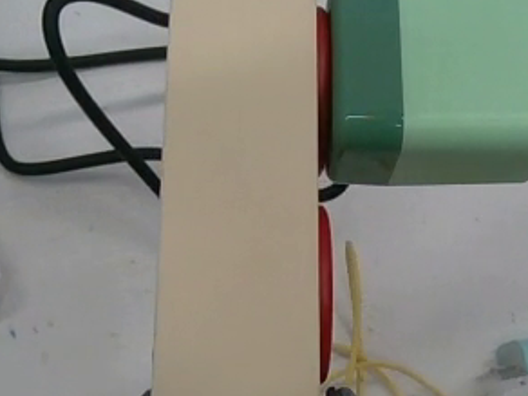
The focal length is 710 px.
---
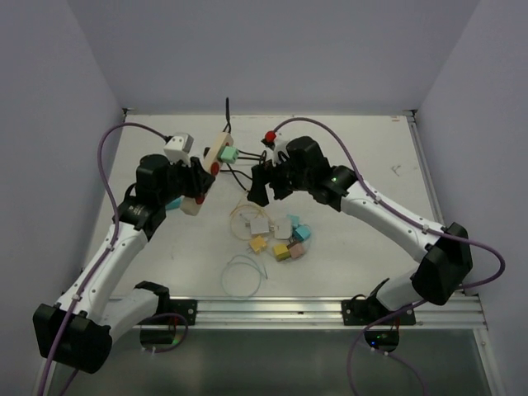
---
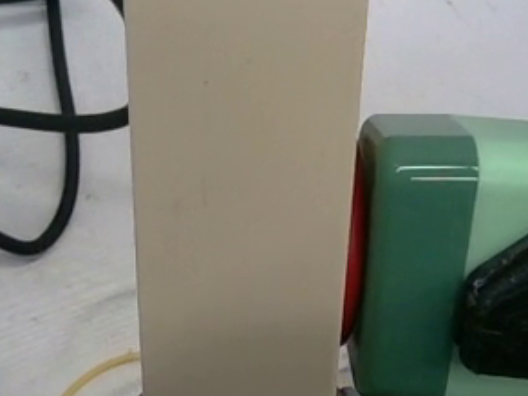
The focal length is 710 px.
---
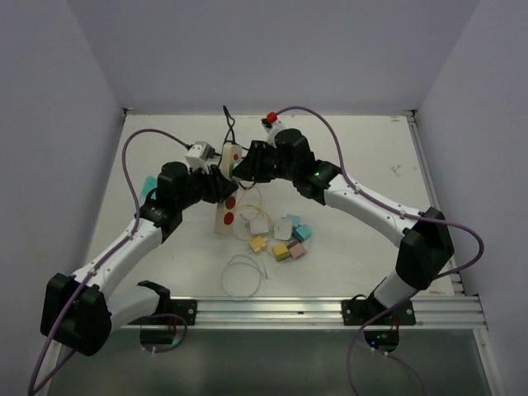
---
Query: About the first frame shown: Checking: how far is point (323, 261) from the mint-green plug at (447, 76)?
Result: 4.2 cm
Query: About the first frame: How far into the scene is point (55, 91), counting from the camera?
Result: 40.2 cm
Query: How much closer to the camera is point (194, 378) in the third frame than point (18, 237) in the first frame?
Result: 26.6 cm
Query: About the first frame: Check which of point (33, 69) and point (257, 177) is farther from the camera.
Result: Point (33, 69)
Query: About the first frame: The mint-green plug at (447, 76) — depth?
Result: 13.4 cm
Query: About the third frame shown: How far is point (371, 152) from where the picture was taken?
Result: 9.7 cm
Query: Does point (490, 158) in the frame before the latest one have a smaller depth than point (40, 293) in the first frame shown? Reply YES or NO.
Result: YES
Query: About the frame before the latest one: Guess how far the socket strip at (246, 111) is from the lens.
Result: 8.7 cm
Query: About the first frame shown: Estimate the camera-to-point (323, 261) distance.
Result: 12.6 cm
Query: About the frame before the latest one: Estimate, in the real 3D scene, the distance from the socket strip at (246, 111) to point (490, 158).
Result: 3.2 cm
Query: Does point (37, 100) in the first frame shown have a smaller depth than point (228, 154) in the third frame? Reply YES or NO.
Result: NO
